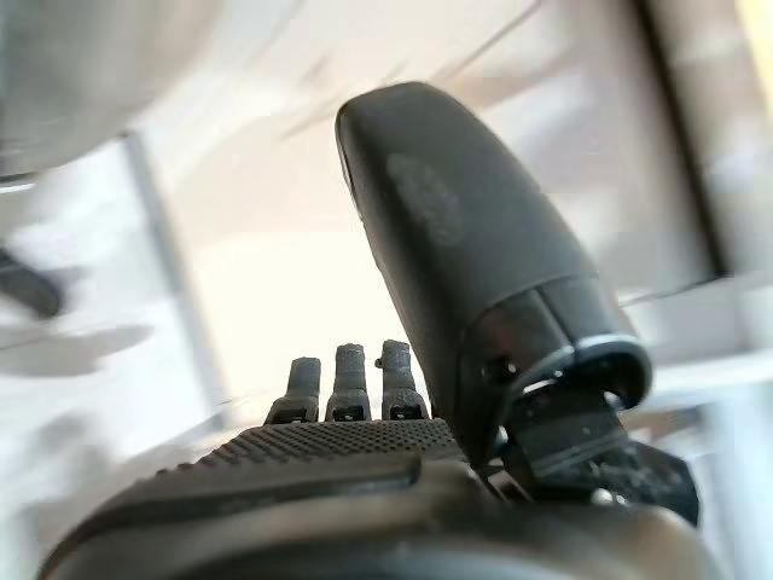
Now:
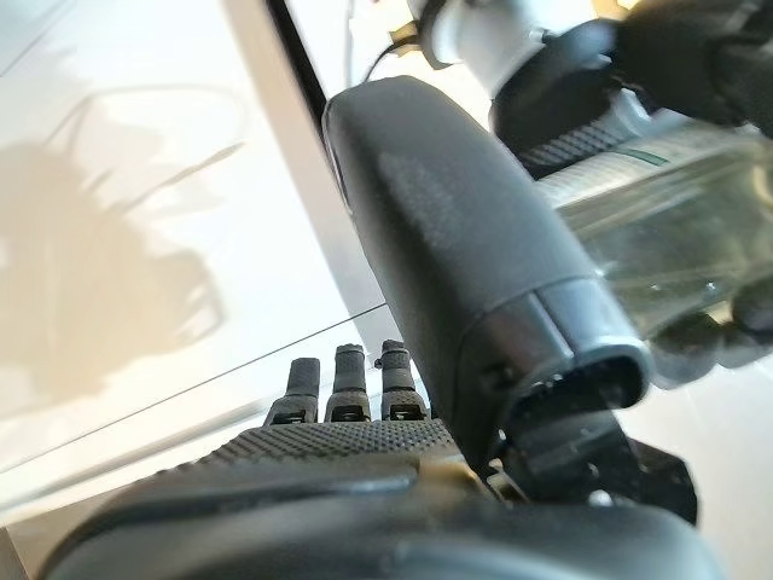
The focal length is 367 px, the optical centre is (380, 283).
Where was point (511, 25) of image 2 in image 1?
out of view
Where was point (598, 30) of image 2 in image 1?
out of view
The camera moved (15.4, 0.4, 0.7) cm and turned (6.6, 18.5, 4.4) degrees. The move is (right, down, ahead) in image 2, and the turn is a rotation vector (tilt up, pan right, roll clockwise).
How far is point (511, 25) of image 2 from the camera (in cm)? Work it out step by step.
In image 1: out of view, so can't triangulate
Estimated depth ≈ 15.2 cm
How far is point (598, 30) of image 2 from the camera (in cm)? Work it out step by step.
In image 1: out of view, so can't triangulate
Estimated depth ≈ 13.7 cm
